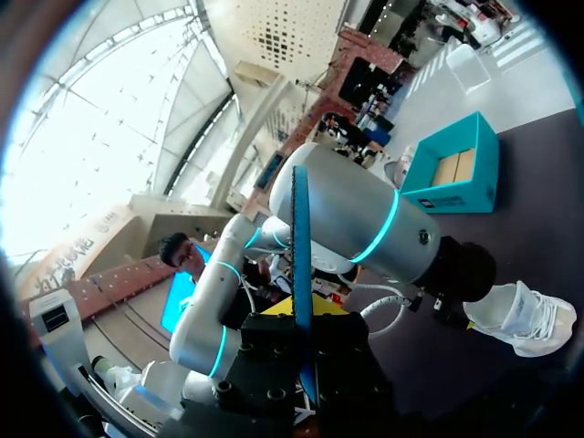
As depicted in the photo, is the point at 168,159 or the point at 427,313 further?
the point at 168,159

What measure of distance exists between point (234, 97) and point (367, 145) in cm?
591.3

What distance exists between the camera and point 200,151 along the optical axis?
6.554 metres

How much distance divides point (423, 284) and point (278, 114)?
7727 mm

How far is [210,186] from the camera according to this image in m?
7.010

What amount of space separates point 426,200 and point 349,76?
6.342 metres

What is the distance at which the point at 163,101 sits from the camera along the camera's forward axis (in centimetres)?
384.8

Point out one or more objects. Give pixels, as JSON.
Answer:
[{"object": "insole", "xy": [299, 228]}, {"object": "shoe", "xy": [525, 315]}, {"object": "table", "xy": [547, 209]}, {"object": "box", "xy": [457, 177]}]

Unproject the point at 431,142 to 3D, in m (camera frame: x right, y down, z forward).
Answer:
(0.534, -0.348, 0.638)

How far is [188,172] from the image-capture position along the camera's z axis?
21.266 ft

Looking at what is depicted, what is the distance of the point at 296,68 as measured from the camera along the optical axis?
5071mm

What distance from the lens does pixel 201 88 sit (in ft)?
16.043

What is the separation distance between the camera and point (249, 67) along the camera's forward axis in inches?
211.76

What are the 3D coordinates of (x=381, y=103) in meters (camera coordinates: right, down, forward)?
(2.443, -3.877, 4.934)

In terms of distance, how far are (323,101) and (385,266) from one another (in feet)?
22.408

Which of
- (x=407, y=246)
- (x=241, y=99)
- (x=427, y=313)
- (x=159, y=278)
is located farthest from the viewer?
(x=241, y=99)

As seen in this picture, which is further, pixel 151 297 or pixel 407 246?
pixel 151 297

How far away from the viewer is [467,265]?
0.167m
